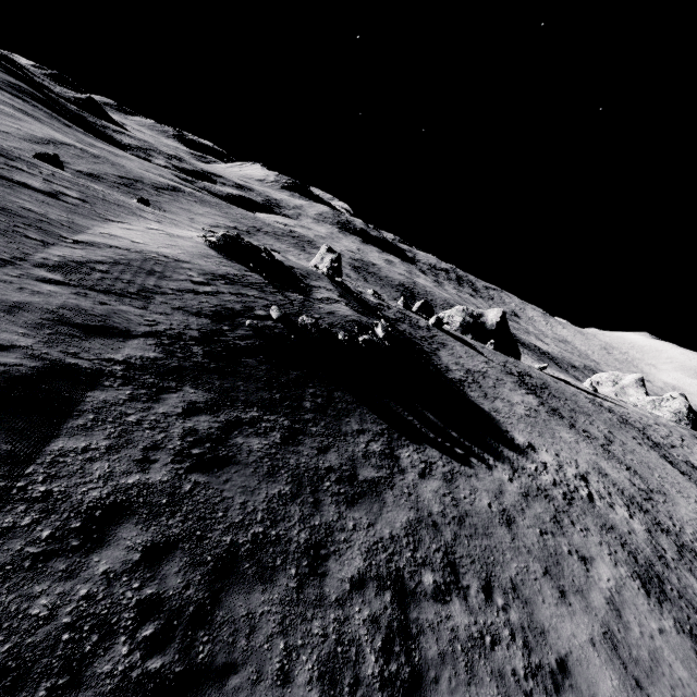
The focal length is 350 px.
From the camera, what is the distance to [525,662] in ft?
25.8

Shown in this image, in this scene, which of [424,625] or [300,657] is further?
[424,625]

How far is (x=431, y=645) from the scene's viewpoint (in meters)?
7.13

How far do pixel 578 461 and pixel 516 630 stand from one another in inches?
672

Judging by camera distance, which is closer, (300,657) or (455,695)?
(300,657)

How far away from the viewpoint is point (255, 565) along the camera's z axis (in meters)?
6.57

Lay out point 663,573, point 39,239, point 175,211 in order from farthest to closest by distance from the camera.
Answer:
point 175,211 → point 663,573 → point 39,239

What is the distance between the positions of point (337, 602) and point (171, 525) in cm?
354

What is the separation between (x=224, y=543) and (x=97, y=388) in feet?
16.1

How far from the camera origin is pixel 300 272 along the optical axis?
1016 inches

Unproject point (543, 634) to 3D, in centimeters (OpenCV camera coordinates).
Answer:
(494, 723, 881)

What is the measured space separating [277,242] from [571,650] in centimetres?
7376

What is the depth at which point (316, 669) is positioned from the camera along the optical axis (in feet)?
18.5

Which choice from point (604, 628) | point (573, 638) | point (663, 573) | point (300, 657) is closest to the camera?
point (300, 657)

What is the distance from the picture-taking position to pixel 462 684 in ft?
22.0

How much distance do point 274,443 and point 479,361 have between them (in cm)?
2900

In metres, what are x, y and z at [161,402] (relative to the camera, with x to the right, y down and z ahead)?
(-4.87, 1.41, 9.09)

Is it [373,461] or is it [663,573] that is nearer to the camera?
[373,461]

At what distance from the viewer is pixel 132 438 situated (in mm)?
7535

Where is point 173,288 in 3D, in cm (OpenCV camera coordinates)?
(-746, -258, 1488)

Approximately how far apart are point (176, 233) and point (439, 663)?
22.4 meters

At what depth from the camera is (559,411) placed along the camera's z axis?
104 feet

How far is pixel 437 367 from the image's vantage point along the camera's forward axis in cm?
2536
